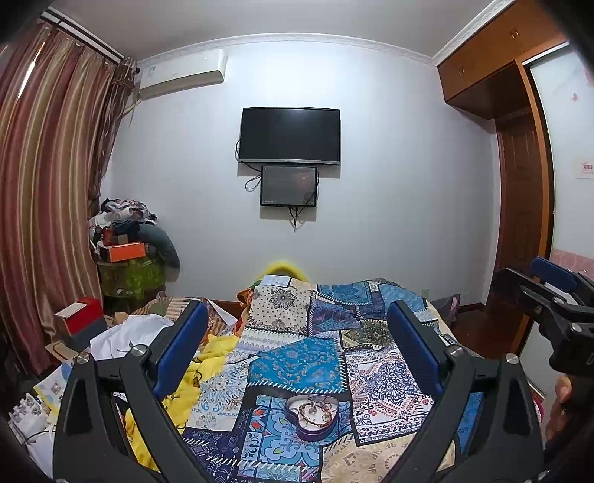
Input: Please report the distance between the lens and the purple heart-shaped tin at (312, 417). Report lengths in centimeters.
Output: 31.5
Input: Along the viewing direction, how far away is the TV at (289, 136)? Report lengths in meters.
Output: 1.527
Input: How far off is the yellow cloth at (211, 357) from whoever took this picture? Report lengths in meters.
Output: 0.576
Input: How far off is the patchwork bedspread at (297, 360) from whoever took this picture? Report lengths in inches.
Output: 19.9
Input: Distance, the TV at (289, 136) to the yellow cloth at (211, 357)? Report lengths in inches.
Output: 57.5
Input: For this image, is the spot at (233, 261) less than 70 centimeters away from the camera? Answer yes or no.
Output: No
